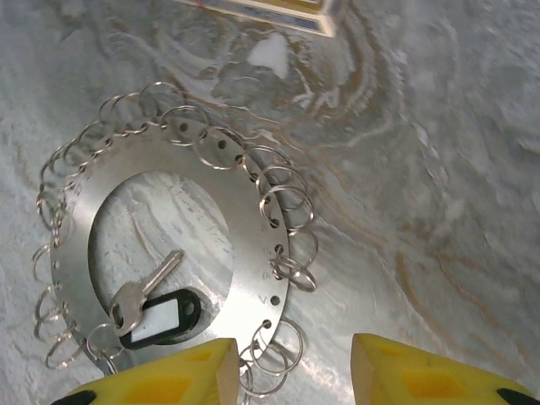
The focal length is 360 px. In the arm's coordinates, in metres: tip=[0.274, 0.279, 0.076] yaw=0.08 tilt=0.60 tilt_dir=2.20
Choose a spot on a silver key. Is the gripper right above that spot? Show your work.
Silver key: at (143, 287)
Where the gripper would land: (342, 309)
Offset right in the picture ≈ -0.102 m
Offset up in the picture ≈ 0.006 m
Picture right, in the arm's axes = (cos(yaw), sin(yaw)) = (cos(0.08), sin(0.08)) = (0.997, 0.080)
Picture up, in the arm's axes = (-sin(yaw), cos(yaw)) = (-0.080, 0.997)
Move = offset right × picture right + offset up × picture up = -0.102 × (0.997, 0.080) + 0.006 × (-0.080, 0.997) = (-0.102, -0.002) m
Target = tip + move = (0.274, 0.279) + (-0.102, -0.002) = (0.172, 0.277) m
Length of the move = √((-0.102)² + (-0.002)²) = 0.102 m
Lined up (within 0.02 m)? 0.102 ≥ 0.02, so no
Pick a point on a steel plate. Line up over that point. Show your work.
Steel plate: at (259, 246)
Where the gripper would land: (342, 309)
Offset right in the picture ≈ -0.037 m
Offset up in the picture ≈ 0.026 m
Picture right, in the arm's axes = (cos(yaw), sin(yaw)) = (cos(0.08), sin(0.08)) = (0.997, 0.080)
Picture up, in the arm's axes = (-sin(yaw), cos(yaw)) = (-0.080, 0.997)
Move = offset right × picture right + offset up × picture up = -0.037 × (0.997, 0.080) + 0.026 × (-0.080, 0.997) = (-0.039, 0.023) m
Target = tip + move = (0.274, 0.279) + (-0.039, 0.023) = (0.235, 0.302) m
Length of the move = √((-0.039)² + 0.023²) = 0.045 m
Lined up before moving (within 0.02 m)? 0.045 ≥ 0.02, so no
